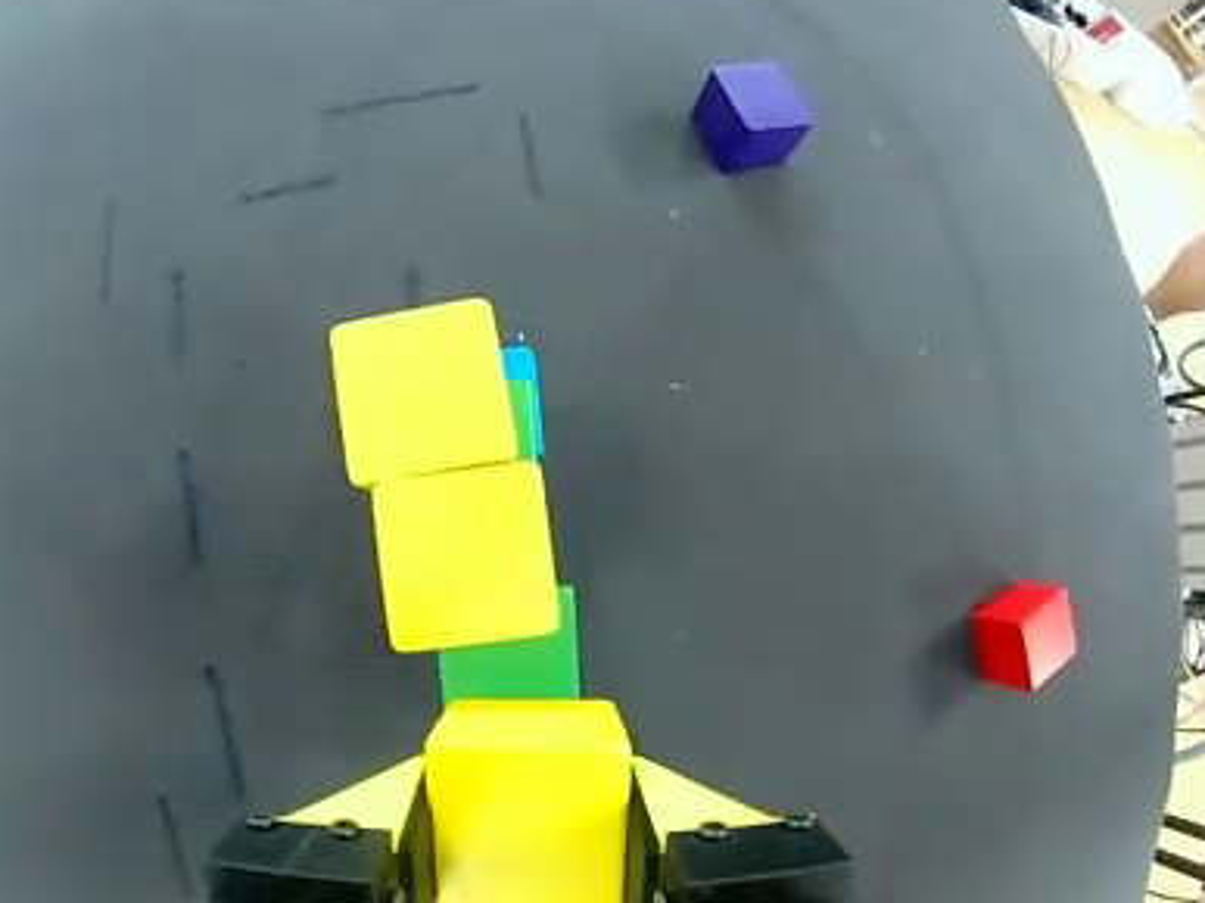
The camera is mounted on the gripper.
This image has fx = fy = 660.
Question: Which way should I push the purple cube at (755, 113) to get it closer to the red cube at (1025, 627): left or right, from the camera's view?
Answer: right

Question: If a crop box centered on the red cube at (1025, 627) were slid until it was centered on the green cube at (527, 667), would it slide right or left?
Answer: left

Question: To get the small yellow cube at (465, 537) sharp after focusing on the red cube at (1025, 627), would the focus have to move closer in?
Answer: yes

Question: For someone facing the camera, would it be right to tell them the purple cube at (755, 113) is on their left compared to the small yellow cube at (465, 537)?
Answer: yes

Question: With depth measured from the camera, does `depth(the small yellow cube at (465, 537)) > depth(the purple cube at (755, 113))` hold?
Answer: no

